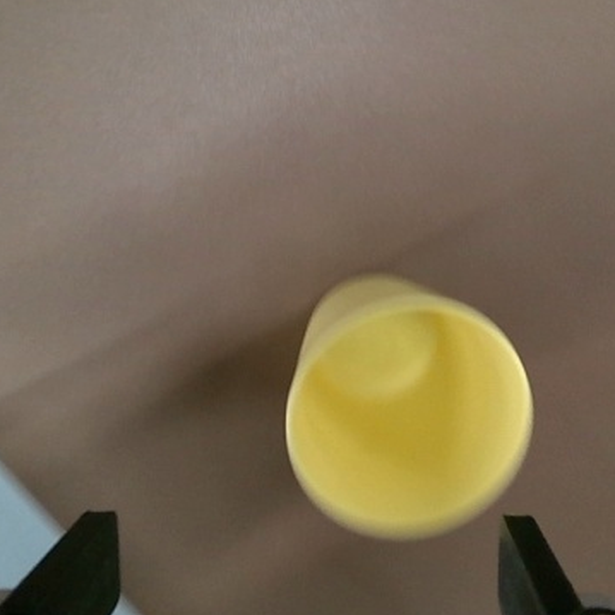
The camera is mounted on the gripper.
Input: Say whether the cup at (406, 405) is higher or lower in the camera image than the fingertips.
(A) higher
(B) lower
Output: (A) higher
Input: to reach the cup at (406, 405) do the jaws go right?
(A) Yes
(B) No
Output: (A) Yes
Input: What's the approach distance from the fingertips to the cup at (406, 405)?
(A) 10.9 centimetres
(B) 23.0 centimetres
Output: (A) 10.9 centimetres
